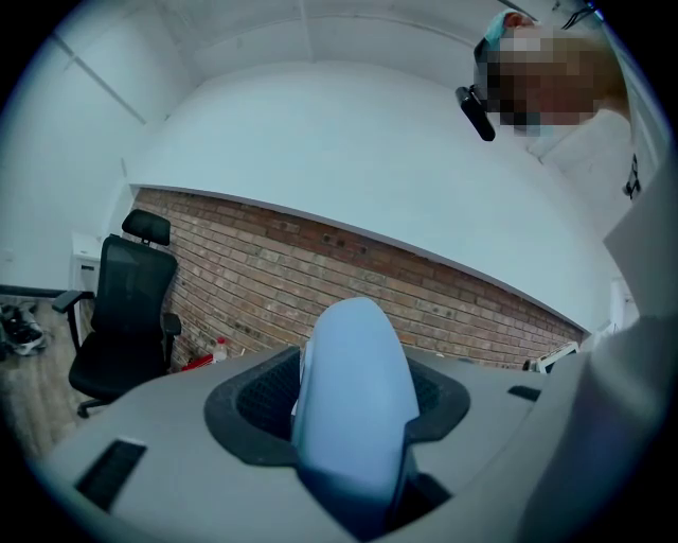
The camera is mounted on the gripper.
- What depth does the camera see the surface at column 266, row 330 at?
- That's 30.6 in.
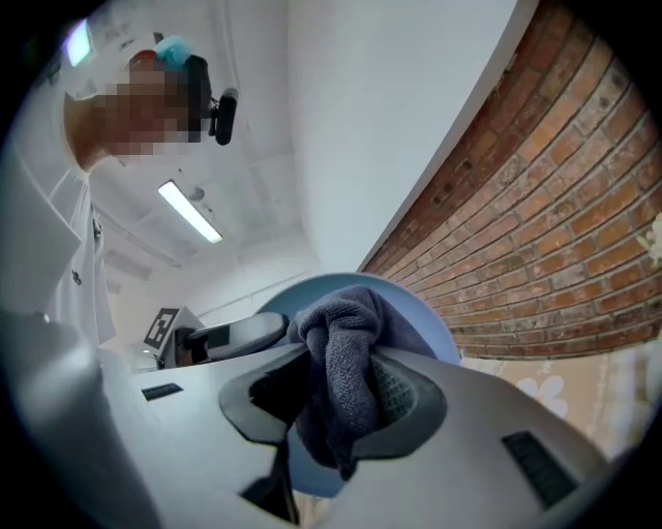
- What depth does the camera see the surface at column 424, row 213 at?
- That's 26.2 in.
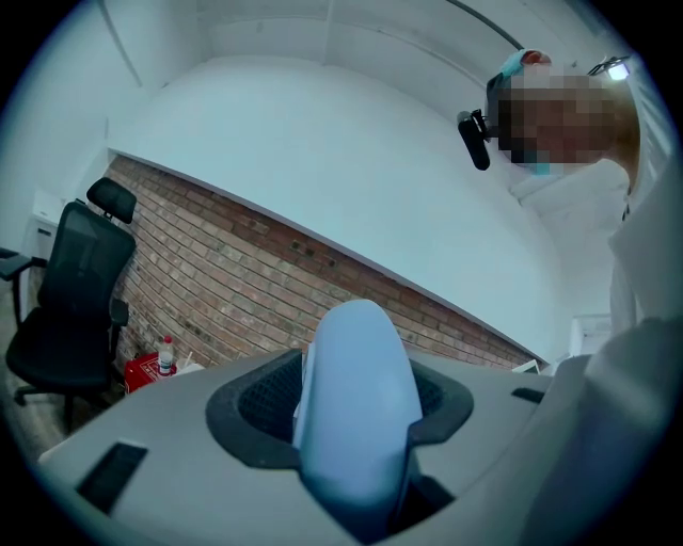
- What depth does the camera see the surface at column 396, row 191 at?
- That's 30.4 in.
